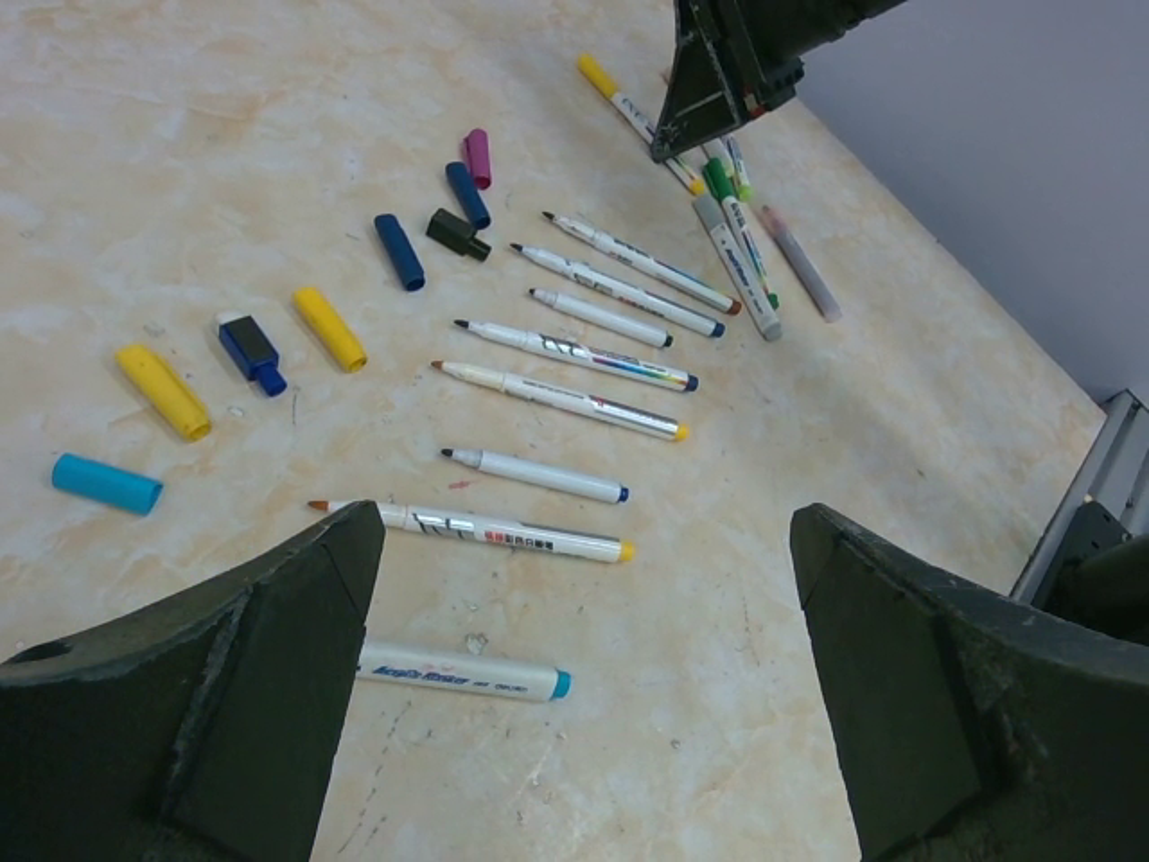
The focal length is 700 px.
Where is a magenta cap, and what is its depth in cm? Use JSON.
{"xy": [476, 148], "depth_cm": 41.0}
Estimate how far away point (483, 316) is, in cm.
35.5
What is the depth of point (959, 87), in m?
0.64
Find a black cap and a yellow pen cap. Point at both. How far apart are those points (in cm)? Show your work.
Black cap: pixel (449, 228), depth: about 36.1 cm
Yellow pen cap: pixel (149, 372), depth: about 25.6 cm
Offset across the image: about 12.3 cm
Depth offset = 36.1 - 25.6 = 10.5 cm
Total distance = sqrt(offset across the image^2 + depth offset^2) = sqrt(12.3^2 + 10.5^2) = 16.2 cm
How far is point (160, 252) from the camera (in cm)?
29.5
